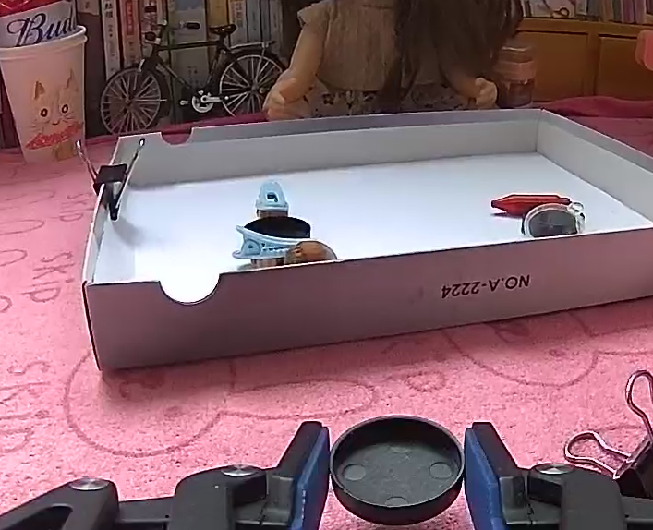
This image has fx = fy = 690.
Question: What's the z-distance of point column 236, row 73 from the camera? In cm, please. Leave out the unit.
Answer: 59.8

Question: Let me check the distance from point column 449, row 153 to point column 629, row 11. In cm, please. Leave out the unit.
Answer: 34.4

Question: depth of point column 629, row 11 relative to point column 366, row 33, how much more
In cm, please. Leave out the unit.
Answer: 12.3

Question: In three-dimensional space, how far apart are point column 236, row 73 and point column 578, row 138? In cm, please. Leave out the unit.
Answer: 30.7

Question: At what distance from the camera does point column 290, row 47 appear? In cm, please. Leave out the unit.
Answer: 59.6

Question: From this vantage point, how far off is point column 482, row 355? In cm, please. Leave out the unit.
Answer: 24.9

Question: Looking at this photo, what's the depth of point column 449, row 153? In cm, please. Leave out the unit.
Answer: 47.9

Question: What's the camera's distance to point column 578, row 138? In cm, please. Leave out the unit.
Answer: 44.3

